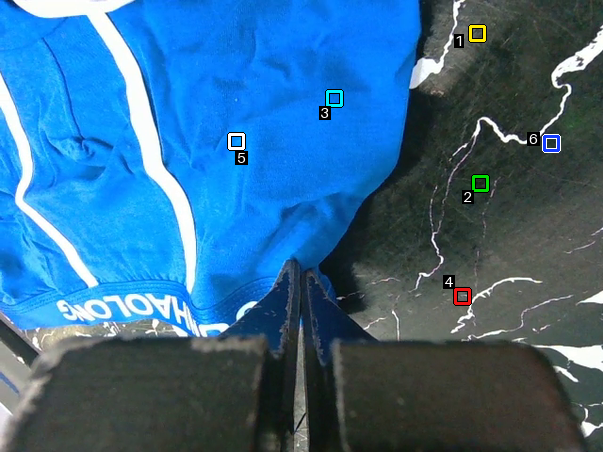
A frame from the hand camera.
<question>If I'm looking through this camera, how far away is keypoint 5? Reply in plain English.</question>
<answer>Estimated at 13.2 cm.</answer>
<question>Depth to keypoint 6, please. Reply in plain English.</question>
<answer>11.2 cm from the camera.</answer>
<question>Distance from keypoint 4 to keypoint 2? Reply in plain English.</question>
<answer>My estimate is 4.6 cm.</answer>
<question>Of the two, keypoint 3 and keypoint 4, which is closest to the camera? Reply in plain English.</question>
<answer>Keypoint 3 is closest.</answer>
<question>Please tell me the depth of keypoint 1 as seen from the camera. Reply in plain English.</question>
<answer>That's 10.9 cm.</answer>
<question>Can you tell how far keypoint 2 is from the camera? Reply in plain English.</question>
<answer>It's 12.5 cm away.</answer>
